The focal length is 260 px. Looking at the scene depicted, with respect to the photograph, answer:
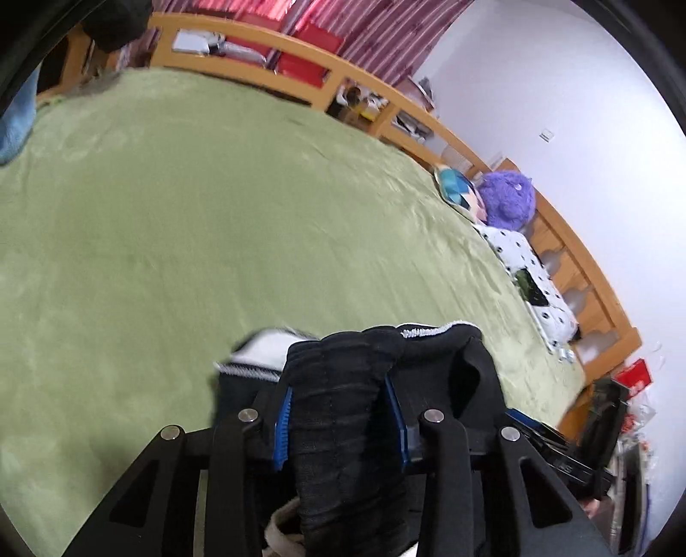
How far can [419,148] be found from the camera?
1.09 m

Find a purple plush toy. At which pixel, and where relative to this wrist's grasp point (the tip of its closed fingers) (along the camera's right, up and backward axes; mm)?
[508, 199], offset (887, 543, -966)

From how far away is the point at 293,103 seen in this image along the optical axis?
75.6cm

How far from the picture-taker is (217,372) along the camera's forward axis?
20.2 centimetres

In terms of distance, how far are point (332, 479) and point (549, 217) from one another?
5.215ft

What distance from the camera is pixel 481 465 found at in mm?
62

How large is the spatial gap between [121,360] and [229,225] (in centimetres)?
21.3

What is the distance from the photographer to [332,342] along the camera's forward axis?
0.11m

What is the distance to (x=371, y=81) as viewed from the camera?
2.480 feet

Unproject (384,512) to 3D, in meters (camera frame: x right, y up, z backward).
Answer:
(0.018, -0.083, -0.076)

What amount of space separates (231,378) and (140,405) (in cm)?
8.5

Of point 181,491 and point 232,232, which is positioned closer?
point 181,491

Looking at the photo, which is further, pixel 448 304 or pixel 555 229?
pixel 555 229

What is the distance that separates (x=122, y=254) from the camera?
20.5 centimetres

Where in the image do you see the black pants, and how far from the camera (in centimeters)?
(343, 386), 9.4 centimeters

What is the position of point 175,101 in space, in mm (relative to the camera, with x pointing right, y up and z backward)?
(-424, 512, -443)

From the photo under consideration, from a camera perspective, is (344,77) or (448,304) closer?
(448,304)

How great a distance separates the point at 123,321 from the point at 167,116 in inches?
20.21

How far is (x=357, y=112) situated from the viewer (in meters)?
1.46

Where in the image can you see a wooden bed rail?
(300,77)

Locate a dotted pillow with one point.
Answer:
(532, 274)
